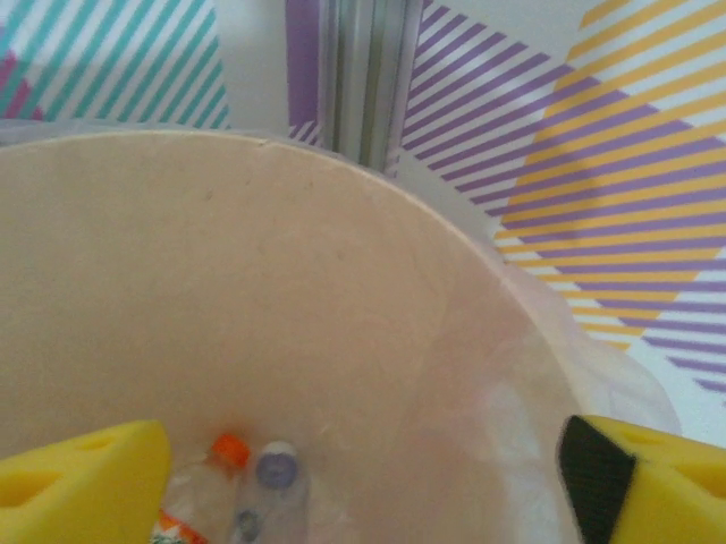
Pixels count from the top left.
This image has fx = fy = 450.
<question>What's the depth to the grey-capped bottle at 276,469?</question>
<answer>36.8 cm</answer>
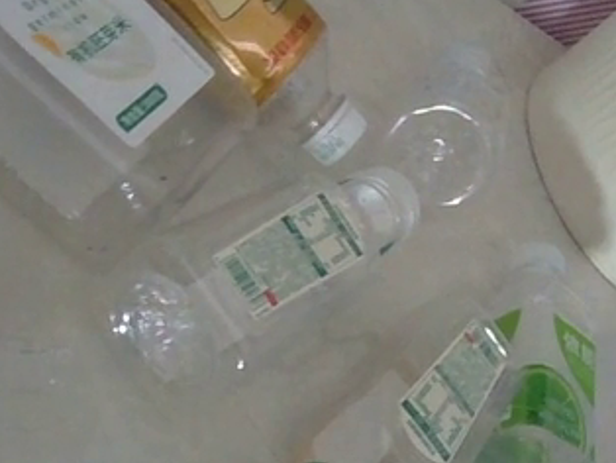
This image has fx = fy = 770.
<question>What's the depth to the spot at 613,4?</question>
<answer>68.5 cm</answer>
